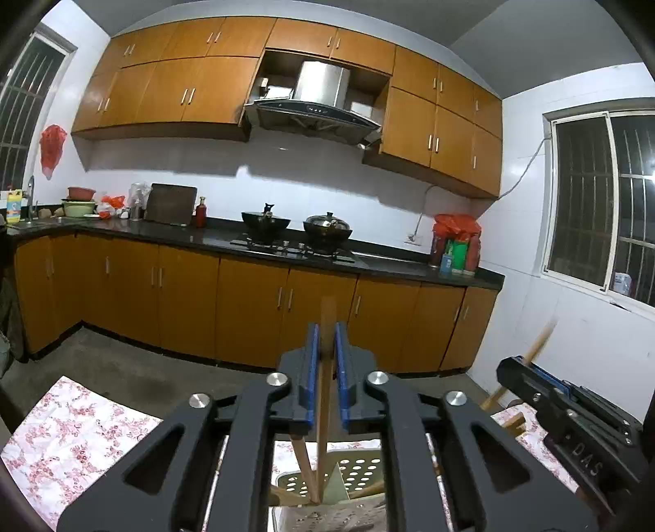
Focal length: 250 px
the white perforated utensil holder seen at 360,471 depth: 212 mm.
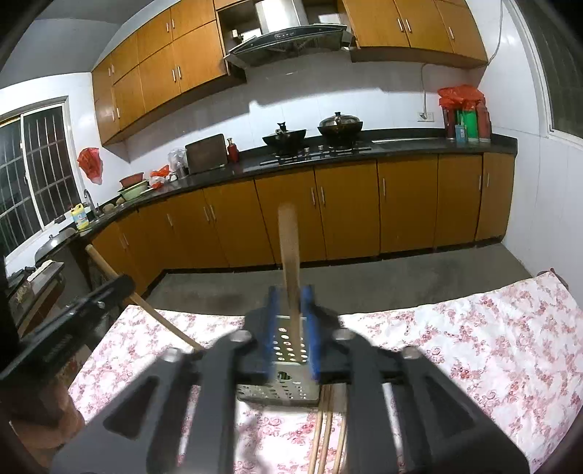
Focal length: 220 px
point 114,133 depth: 1547 mm.
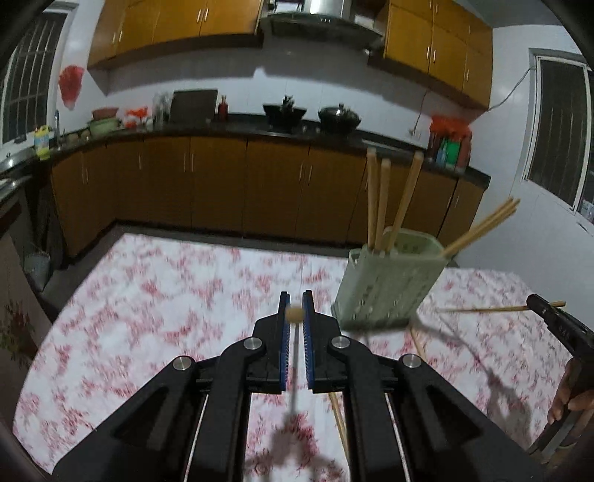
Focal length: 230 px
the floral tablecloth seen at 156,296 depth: 310 mm.
